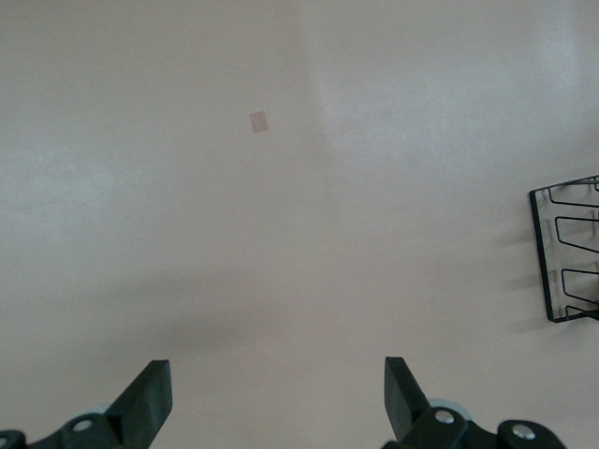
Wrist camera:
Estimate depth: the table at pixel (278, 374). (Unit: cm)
59.9cm

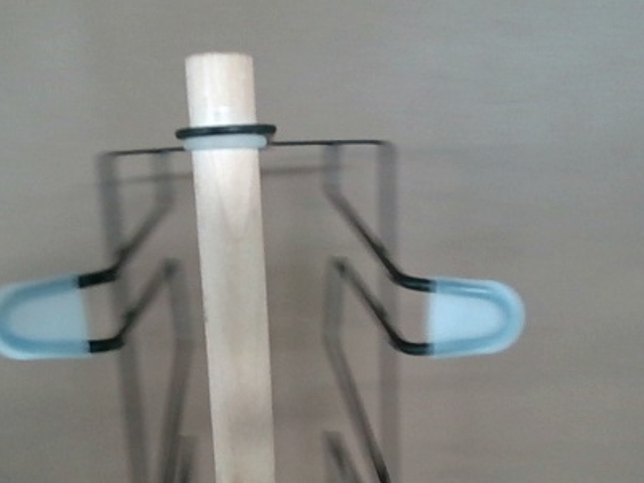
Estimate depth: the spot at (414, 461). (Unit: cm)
40.5cm

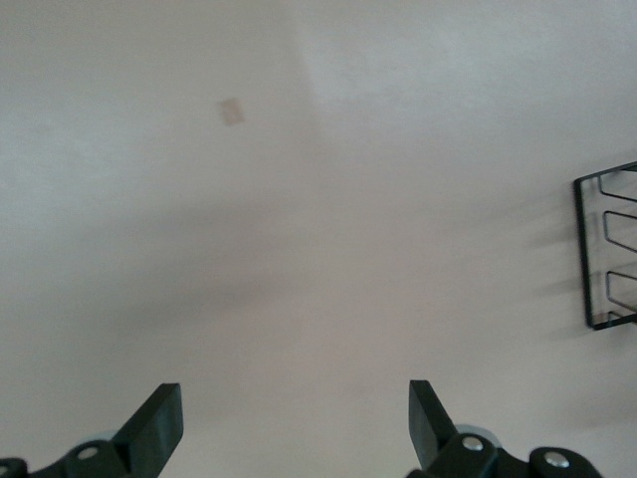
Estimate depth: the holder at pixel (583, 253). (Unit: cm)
52.9cm

